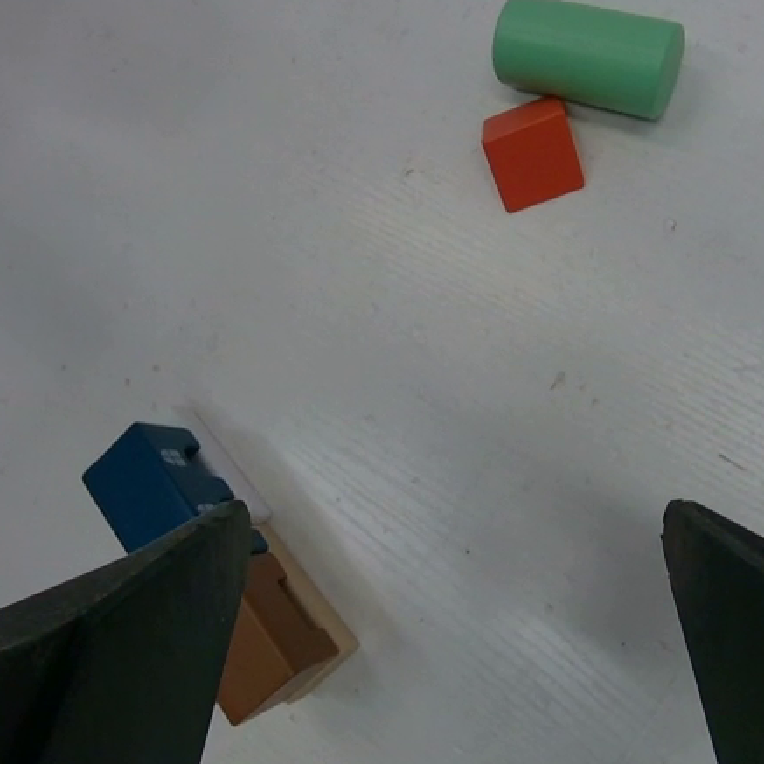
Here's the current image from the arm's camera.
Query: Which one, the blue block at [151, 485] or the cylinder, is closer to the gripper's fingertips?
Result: the blue block
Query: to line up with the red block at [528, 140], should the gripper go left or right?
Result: right
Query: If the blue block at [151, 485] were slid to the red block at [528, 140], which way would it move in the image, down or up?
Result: up
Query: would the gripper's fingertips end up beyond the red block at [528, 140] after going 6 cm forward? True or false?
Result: false
